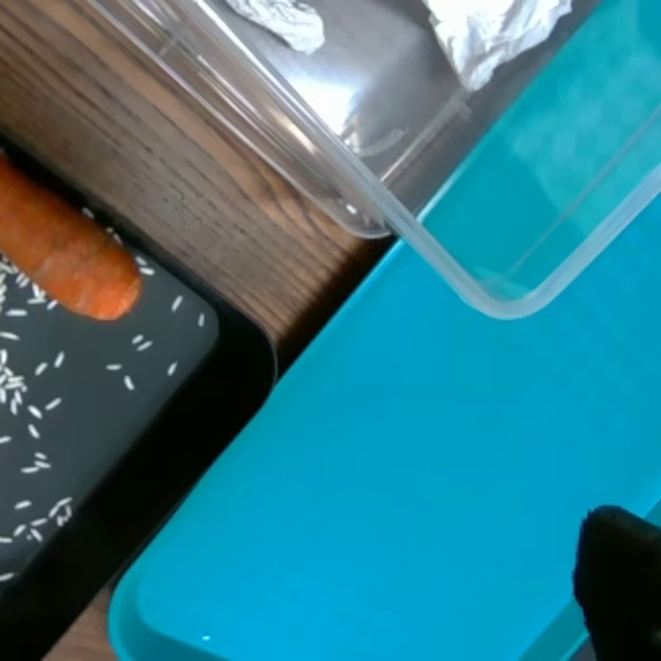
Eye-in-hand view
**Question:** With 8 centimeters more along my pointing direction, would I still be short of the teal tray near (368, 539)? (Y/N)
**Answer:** Y

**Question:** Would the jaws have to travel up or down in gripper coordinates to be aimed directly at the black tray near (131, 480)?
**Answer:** Down

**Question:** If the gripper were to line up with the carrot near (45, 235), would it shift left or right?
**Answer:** Left

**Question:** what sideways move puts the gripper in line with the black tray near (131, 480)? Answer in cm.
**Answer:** 5.5 centimeters to the left

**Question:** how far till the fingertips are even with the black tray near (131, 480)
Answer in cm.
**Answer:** Approx. 14.4 centimeters

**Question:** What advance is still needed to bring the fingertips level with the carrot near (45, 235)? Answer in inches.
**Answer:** Approx. 5.1 inches

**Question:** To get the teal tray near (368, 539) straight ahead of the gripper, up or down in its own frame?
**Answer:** Down

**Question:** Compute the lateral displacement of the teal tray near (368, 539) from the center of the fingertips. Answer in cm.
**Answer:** 5.4 centimeters to the right

